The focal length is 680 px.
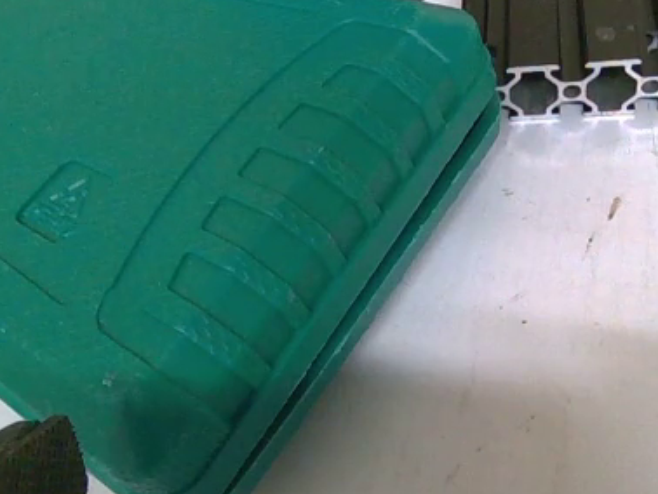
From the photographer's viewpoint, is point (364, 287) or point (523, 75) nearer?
point (364, 287)

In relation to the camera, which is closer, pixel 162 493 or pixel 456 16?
pixel 162 493

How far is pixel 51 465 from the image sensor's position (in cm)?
9.3

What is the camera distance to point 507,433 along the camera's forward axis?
140mm

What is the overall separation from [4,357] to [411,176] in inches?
3.39

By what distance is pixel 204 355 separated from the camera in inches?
4.73

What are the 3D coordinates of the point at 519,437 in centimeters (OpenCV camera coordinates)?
(3.9, 3.9, 13.8)

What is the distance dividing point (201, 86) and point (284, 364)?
6.7 cm

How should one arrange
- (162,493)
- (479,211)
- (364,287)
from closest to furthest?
(162,493), (364,287), (479,211)

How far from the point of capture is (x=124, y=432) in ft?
0.382

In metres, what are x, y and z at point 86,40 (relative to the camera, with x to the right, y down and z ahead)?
(-0.062, -0.053, 0.180)

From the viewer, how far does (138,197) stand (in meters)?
0.141

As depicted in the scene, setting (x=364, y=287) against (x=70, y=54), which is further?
(x=70, y=54)

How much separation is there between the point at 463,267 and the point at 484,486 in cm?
5.2

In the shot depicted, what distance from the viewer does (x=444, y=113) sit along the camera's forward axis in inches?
5.76

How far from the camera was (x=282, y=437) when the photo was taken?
0.452 feet

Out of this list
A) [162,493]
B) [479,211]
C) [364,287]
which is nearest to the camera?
[162,493]

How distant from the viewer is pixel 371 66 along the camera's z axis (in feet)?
0.469

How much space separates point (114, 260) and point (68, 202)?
0.073 feet

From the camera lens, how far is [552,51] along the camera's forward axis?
6.69 inches

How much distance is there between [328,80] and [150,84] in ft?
0.147

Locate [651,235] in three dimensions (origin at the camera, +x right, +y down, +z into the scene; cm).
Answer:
(7.6, -0.3, 15.4)

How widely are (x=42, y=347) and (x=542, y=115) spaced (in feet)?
0.438
